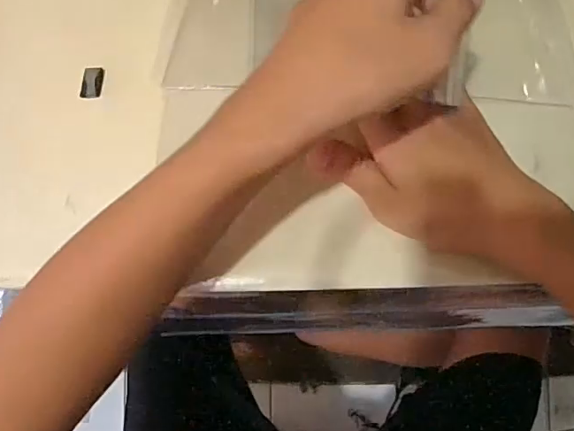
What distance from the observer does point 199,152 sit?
23.0 cm

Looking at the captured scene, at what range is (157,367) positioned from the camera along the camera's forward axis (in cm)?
60.4

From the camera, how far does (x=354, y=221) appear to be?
1.090ft

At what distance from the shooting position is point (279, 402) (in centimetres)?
110.2

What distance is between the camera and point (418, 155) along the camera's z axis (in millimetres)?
301

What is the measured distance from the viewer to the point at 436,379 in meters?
0.61

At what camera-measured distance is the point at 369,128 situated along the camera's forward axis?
1.039 ft

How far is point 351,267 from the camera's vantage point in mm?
319
